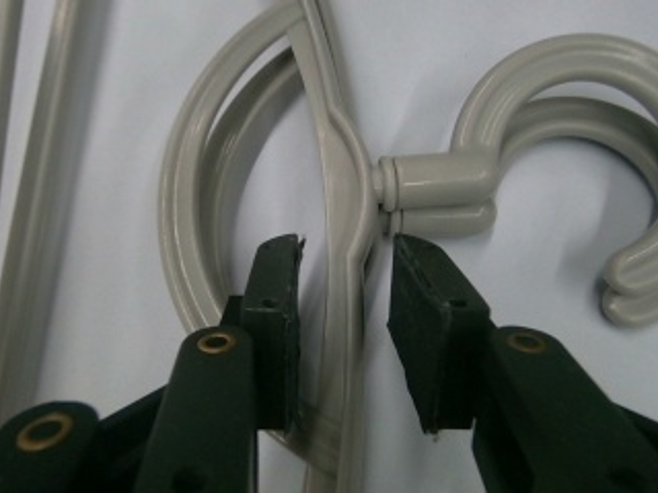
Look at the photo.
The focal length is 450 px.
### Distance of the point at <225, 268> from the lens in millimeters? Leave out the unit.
120

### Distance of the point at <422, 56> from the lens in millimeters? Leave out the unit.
142

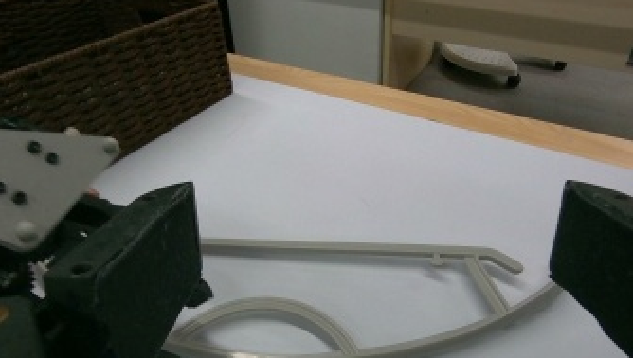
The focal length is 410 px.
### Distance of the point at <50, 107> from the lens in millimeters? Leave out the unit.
367

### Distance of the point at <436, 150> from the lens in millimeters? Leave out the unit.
421

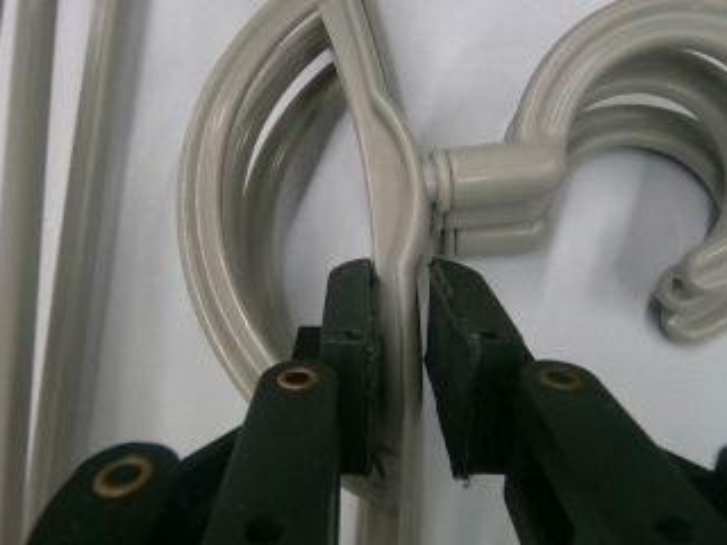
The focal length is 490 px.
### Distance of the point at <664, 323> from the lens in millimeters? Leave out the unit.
121

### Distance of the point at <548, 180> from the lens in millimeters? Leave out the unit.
89

